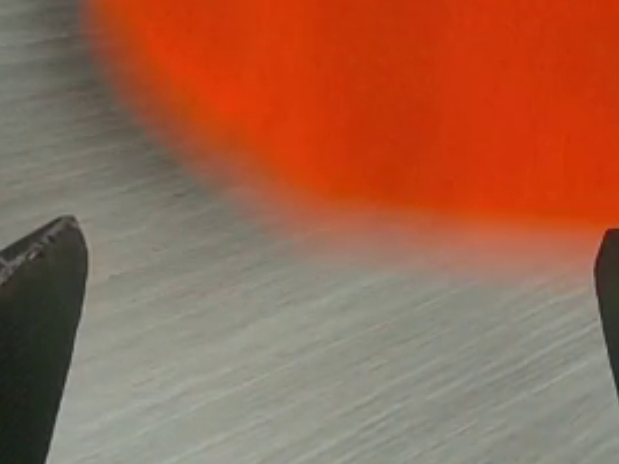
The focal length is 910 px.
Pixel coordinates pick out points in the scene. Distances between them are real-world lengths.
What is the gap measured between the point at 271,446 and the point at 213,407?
1.25 inches

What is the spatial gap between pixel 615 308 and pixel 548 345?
0.351 meters

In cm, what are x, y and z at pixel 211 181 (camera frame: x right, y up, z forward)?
(-4.0, 2.2, 38.1)

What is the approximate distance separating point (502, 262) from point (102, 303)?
0.209 m

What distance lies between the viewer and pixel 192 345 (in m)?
0.371

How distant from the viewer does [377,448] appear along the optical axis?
415 mm

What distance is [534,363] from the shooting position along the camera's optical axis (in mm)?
471

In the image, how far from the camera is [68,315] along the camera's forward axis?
0.145 m

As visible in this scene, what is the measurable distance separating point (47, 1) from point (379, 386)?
8.58 inches

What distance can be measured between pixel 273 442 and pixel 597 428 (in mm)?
200

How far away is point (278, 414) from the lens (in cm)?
38.9

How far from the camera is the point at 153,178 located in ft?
1.205

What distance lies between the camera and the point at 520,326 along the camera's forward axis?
0.468 meters

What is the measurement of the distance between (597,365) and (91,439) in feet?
0.918

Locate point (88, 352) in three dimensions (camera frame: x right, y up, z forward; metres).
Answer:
(-0.081, -0.044, 0.349)

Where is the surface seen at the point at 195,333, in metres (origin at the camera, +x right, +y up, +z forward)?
(-0.045, -0.040, 0.372)

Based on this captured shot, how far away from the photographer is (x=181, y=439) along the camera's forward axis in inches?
14.40

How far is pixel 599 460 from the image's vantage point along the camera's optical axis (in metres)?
0.491
